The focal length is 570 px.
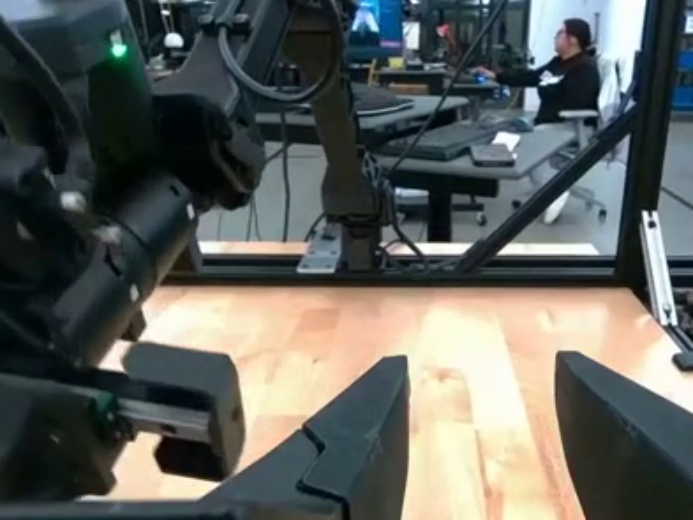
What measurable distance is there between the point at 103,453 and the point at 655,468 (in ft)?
0.606

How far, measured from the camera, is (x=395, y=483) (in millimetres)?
87

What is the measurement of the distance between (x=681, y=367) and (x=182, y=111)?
509mm

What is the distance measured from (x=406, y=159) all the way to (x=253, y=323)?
67.4 cm

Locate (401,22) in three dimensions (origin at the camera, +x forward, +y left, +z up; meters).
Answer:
(1.760, -0.173, 0.732)

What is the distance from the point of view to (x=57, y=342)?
21.3cm

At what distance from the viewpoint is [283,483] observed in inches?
2.40

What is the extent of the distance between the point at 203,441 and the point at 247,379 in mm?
370

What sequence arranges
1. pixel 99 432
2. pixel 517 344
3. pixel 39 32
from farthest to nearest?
pixel 517 344
pixel 39 32
pixel 99 432

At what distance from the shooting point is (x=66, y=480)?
20.2 centimetres

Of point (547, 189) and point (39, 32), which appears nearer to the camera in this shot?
point (39, 32)

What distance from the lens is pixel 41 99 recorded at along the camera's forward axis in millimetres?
232

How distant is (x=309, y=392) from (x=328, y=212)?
270 millimetres

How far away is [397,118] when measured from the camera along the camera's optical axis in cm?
130.2

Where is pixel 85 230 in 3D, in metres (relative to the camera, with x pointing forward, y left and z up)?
(0.219, 0.093, 0.011)

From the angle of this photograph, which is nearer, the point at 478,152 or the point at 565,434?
the point at 565,434

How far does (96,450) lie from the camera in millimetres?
197

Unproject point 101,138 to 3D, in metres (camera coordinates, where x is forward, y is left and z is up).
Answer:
(0.250, 0.099, 0.050)

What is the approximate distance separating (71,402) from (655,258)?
26.04 inches

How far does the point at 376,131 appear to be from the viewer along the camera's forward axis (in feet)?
4.086

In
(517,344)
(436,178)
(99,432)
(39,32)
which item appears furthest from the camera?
(436,178)

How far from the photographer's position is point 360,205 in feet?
2.351

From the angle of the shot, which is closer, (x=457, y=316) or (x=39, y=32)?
(x=39, y=32)
